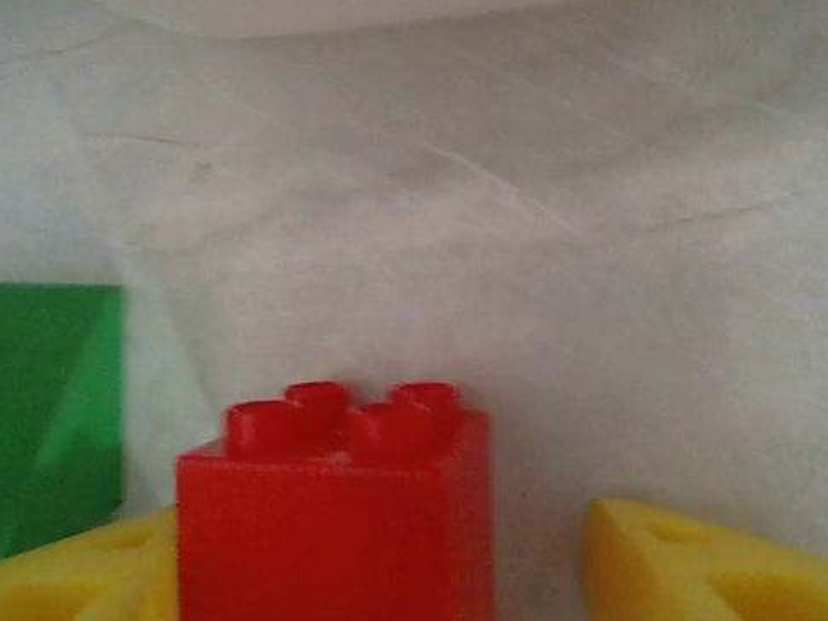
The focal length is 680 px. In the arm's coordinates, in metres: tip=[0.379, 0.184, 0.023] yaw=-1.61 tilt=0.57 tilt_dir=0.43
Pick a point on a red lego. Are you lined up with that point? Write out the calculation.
Red lego: pixel (336, 520)
Spot straight below the gripper: (398, 537)
Gap right in the picture: about -0.001 m
Gap up in the picture: about 0.009 m
Picture right, in the arm's axes = (cos(yaw), sin(yaw)) = (cos(-1.61), sin(-1.61)) = (-0.039, -0.999)
Picture up, in the arm's axes = (-sin(yaw), cos(yaw)) = (0.999, -0.039)
Move = gap right * picture right + gap up * picture up = -0.001 * (-0.039, -0.999) + 0.009 * (0.999, -0.039) = (0.009, 0.001) m
New position = tip + move = (0.379, 0.184) + (0.009, 0.001) = (0.388, 0.185) m
Length of the move = sqrt(0.009^2 + 0.001^2) = 0.009 m
Lined up (within 0.02 m)? 0.009 < 0.02, so yes
